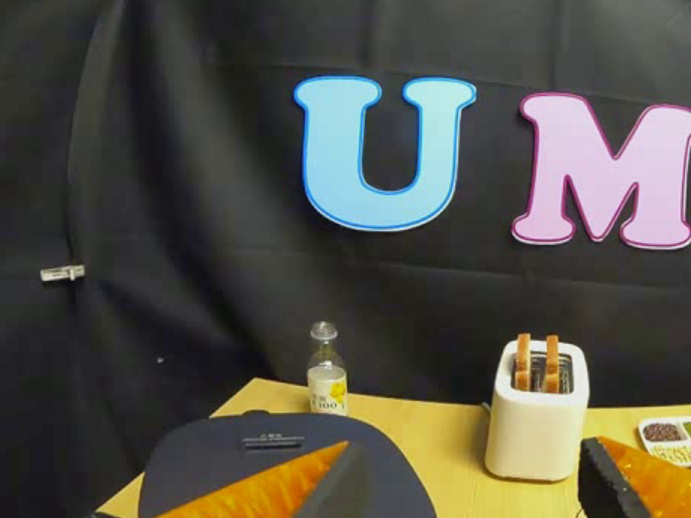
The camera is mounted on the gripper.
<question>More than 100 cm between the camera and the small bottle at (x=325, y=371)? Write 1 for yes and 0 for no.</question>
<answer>0</answer>
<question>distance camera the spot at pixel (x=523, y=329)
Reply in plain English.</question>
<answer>Looks like 83.0 cm.</answer>
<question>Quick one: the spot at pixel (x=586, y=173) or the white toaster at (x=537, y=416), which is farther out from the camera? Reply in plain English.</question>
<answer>The spot at pixel (x=586, y=173).</answer>
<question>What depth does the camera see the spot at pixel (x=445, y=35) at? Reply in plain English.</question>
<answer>The depth is 79.1 cm.</answer>
